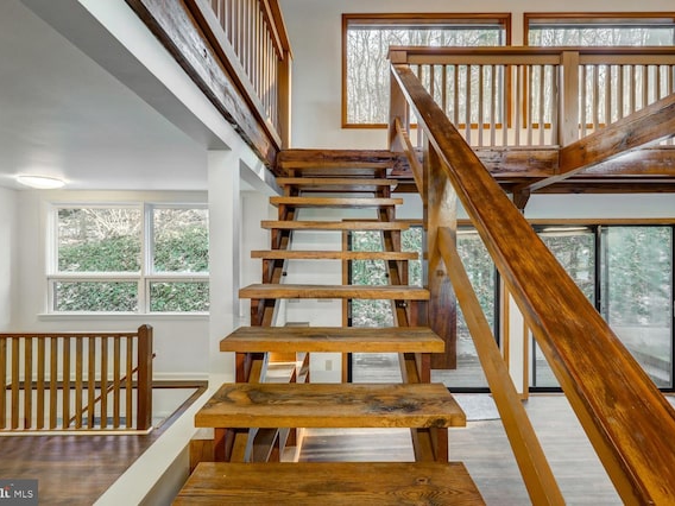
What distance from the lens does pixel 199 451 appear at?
1.10 meters

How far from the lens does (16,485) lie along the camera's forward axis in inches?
82.3

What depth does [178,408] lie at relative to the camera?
13.9ft

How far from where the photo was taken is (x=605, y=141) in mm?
2299

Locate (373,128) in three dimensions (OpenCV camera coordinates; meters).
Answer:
(0.41, -1.42, 4.46)

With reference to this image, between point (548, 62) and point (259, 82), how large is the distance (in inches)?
82.5

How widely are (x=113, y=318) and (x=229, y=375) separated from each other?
11.2 feet

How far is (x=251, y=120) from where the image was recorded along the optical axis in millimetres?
2241

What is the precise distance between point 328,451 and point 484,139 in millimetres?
3505

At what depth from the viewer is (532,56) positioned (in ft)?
9.47

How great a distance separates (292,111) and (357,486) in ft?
13.8

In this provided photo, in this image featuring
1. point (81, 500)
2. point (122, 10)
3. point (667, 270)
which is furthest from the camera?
point (667, 270)

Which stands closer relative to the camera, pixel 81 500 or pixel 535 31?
pixel 81 500

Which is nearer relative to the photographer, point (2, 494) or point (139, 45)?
point (139, 45)

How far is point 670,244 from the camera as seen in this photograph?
420 centimetres

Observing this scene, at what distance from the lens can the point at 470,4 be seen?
4330 mm

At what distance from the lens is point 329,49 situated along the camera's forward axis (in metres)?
4.41

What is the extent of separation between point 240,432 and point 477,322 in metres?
0.75

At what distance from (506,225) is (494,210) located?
6 cm

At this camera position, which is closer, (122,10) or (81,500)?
(122,10)

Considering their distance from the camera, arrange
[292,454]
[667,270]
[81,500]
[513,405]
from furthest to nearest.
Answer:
1. [667,270]
2. [292,454]
3. [81,500]
4. [513,405]

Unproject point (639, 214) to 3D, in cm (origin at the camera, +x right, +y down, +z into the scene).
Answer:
(317, -40, 411)

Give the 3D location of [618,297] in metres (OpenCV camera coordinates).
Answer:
(3.00, 0.48, 4.18)
